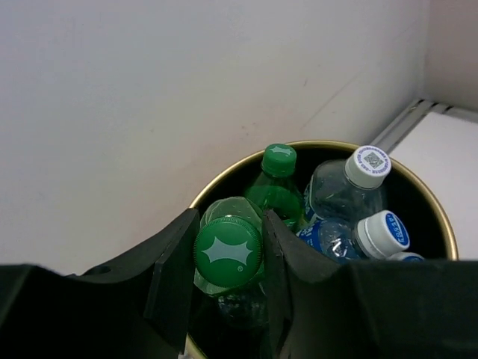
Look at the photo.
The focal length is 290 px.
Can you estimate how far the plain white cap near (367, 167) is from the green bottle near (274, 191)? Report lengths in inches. Roughly 3.5in
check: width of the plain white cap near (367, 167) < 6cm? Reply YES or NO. YES
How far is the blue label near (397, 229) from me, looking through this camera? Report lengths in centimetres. Roughly 19.7cm
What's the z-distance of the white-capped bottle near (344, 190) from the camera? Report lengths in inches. Roughly 9.2in
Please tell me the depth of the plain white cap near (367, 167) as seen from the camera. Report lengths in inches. Roughly 8.4in
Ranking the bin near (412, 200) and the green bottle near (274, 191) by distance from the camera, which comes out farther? The green bottle
